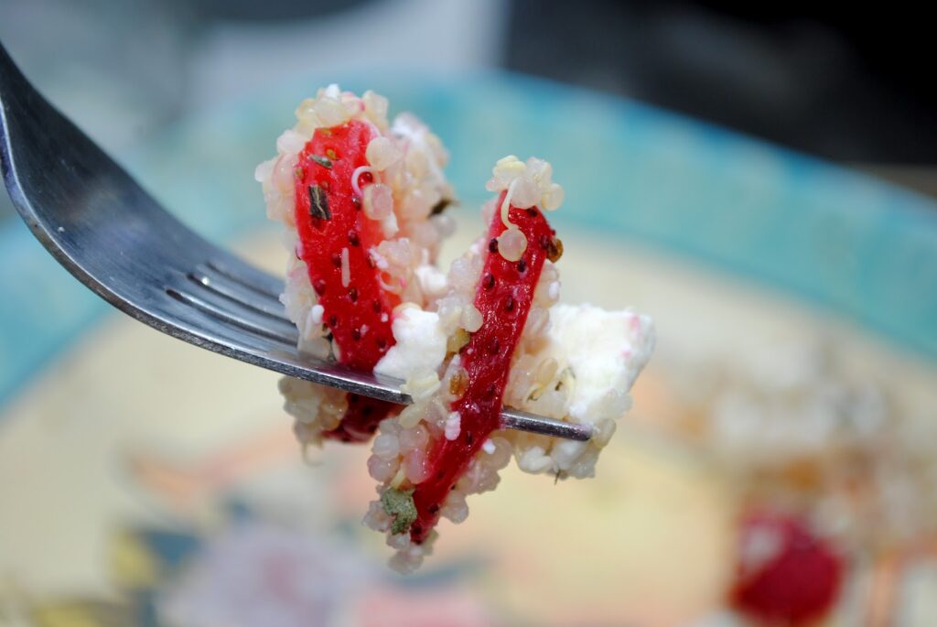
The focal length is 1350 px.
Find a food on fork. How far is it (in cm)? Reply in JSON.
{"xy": [436, 314], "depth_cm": 13.3}
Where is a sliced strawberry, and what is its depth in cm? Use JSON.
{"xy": [485, 359], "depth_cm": 13.1}
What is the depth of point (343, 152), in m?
0.129
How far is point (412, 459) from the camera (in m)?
0.133
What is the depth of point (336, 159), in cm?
12.8
